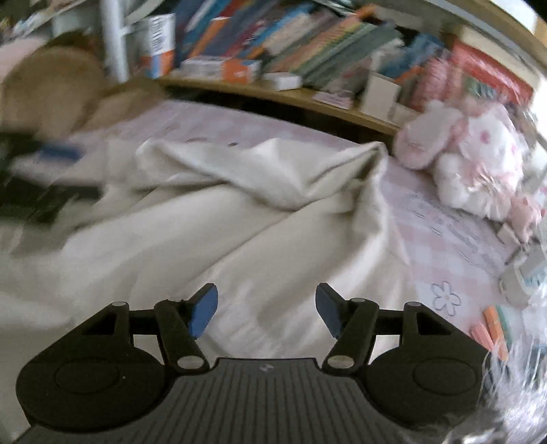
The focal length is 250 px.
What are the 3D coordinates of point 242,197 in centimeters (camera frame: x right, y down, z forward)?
(-2.4, -3.3, 27.6)

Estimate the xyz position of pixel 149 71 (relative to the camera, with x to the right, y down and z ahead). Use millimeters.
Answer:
(-250, -339, 437)

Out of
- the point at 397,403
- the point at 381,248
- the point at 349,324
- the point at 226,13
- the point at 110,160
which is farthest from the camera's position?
the point at 226,13

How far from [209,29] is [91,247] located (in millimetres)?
473

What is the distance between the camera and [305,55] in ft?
1.29

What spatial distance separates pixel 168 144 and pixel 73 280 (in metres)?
0.17

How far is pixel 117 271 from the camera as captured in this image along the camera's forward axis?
204 millimetres

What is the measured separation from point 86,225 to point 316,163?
0.858 ft

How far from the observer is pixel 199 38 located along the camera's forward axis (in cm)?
42.0

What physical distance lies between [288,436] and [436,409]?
0.101ft

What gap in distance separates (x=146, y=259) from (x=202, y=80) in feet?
1.27

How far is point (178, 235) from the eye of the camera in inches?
9.34

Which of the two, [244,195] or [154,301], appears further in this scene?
[244,195]

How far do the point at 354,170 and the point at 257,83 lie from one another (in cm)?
29.2

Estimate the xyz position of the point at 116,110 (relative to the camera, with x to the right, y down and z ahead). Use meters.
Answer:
(-0.284, -0.224, 0.390)

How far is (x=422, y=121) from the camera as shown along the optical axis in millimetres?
311

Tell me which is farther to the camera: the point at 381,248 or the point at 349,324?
the point at 381,248

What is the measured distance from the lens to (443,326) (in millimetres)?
63

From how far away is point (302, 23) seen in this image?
0.35 metres

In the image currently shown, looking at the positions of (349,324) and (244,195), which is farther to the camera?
(244,195)

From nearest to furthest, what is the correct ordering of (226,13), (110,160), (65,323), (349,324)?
(349,324) → (65,323) → (110,160) → (226,13)

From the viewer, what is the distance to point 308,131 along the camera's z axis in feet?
1.27

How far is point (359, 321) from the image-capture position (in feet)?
0.24
